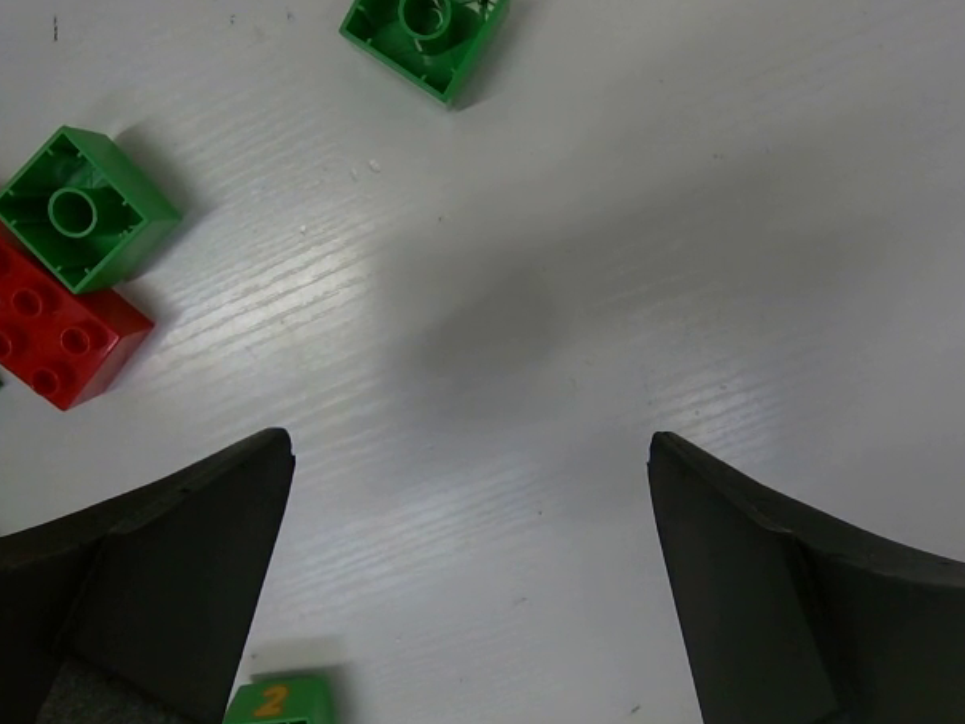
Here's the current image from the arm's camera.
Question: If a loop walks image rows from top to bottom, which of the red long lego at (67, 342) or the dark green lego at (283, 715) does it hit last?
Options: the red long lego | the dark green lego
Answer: the dark green lego

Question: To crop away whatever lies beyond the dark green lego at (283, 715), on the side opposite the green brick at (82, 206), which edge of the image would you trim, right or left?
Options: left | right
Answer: right

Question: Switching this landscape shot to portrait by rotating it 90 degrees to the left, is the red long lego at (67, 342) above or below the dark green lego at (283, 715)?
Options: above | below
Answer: below

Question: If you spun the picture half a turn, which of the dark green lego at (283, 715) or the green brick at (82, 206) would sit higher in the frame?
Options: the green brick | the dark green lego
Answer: the dark green lego

